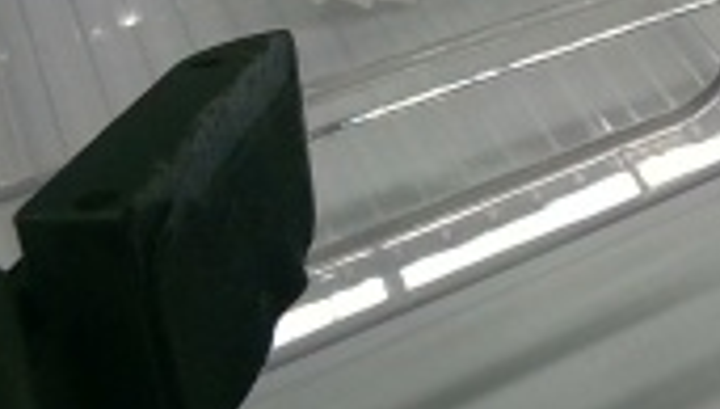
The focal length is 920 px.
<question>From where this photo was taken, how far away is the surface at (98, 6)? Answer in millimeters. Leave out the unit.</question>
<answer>228</answer>
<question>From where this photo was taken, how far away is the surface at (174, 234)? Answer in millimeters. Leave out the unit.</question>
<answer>80</answer>
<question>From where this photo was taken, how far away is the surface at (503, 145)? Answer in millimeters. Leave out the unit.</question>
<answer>203</answer>
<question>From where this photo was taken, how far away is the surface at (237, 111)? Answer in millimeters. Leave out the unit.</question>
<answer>93</answer>
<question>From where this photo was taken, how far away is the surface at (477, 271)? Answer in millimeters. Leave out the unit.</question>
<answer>187</answer>
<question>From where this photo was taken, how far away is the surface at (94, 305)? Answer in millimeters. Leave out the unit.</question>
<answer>80</answer>
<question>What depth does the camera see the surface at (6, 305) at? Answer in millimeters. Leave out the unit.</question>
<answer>78</answer>
